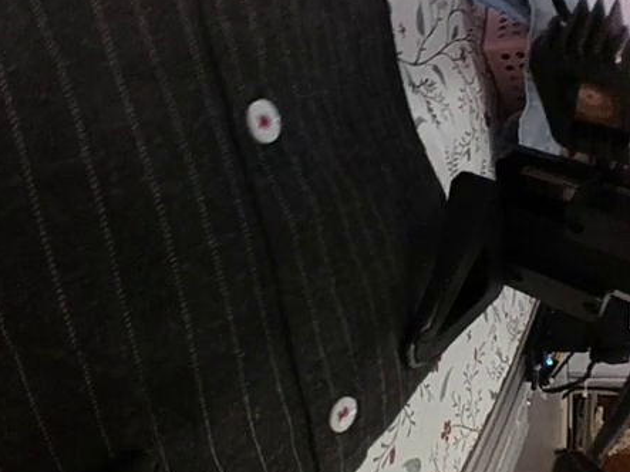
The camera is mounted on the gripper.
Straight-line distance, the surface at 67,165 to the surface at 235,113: 46 mm.
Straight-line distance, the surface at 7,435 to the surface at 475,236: 162 mm.
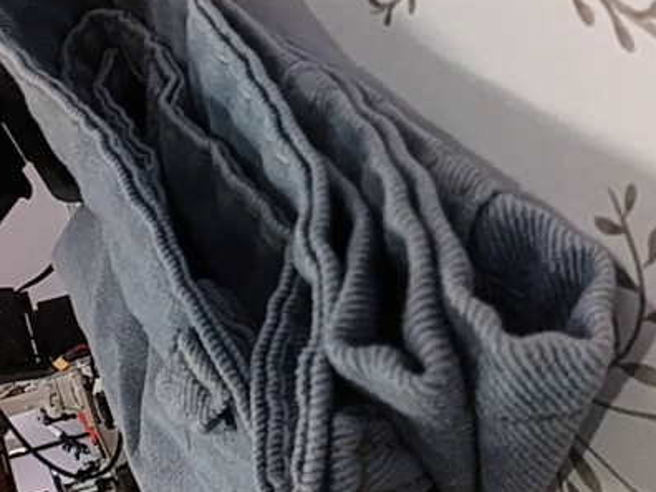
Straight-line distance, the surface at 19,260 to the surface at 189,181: 709 mm.
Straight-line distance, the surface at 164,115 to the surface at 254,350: 53 mm.
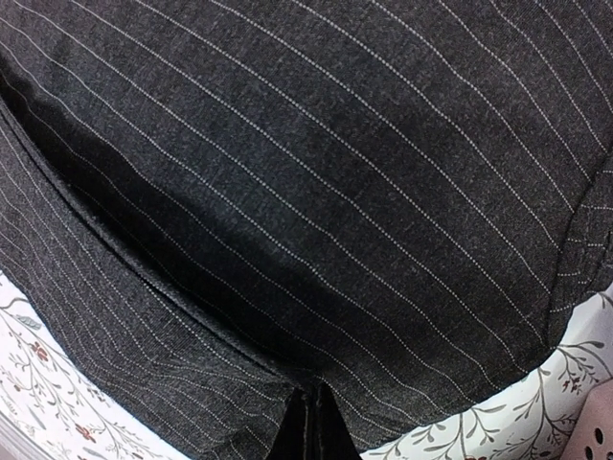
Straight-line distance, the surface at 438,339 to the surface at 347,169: 62 mm.
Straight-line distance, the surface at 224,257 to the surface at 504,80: 98 mm.
